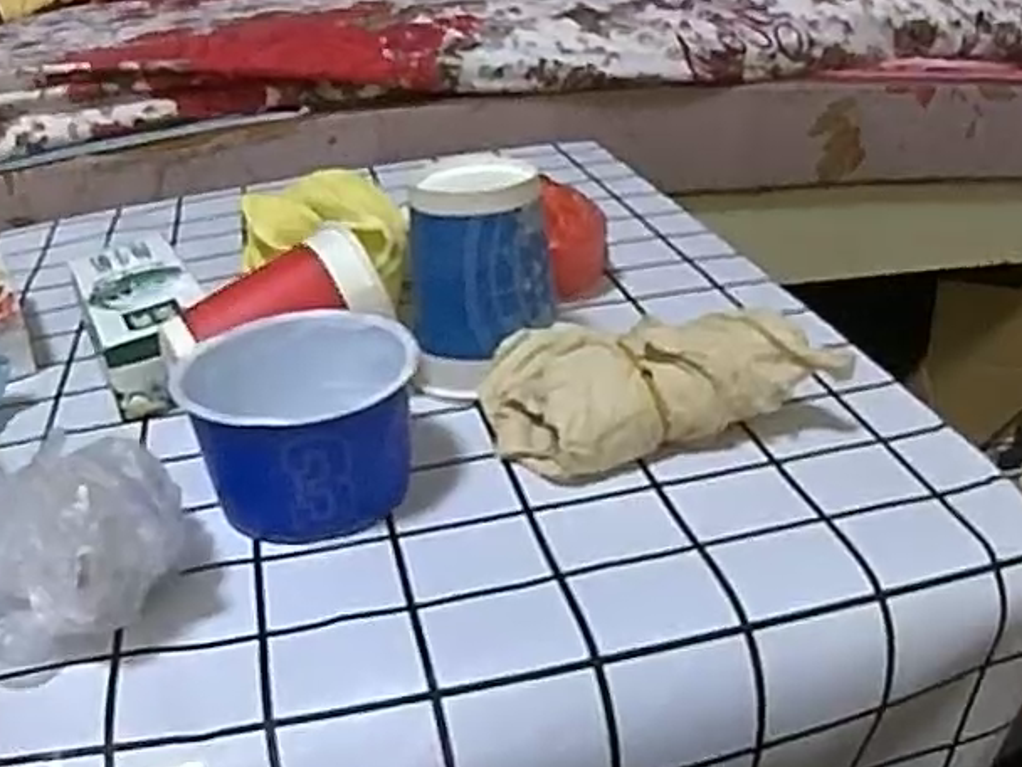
If the image were flipped left-to-right, on which side of the tall blue cup at (481, 278) would the beige crumpled wad at (646, 387) be, right or left?
1) left 2) right
1)
A box must be placed so both the beige crumpled wad at (646, 387) and the tall blue cup at (481, 278) are to its left in the image. Which one should it sit just beside, the tall blue cup at (481, 278) or the beige crumpled wad at (646, 387)?
1) the tall blue cup 2) the beige crumpled wad
2)
